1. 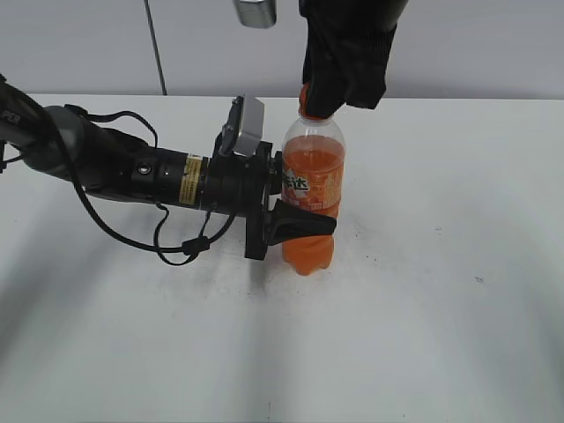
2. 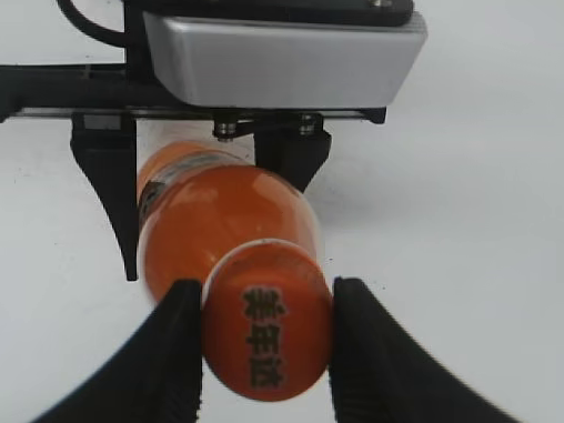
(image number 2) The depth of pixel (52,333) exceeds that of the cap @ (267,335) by 225 millimeters.
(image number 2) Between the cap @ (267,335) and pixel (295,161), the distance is 128 millimeters.
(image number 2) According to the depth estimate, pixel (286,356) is 110 millimeters from the camera.
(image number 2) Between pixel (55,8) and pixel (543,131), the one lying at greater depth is pixel (543,131).
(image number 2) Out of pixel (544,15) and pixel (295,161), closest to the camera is pixel (295,161).
